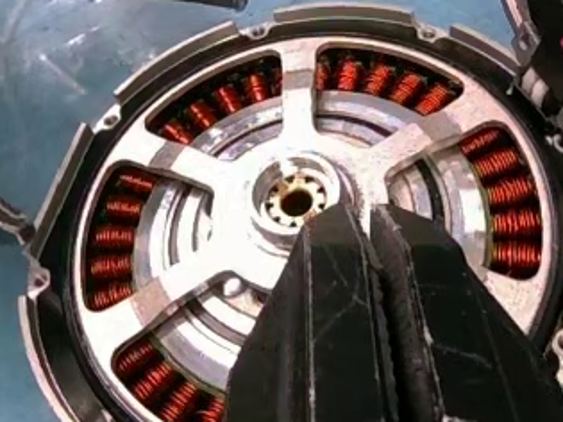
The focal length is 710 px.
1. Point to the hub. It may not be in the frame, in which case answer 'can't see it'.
<292, 195>
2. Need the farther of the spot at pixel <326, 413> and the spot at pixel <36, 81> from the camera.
The spot at pixel <36, 81>.
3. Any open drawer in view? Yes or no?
No.
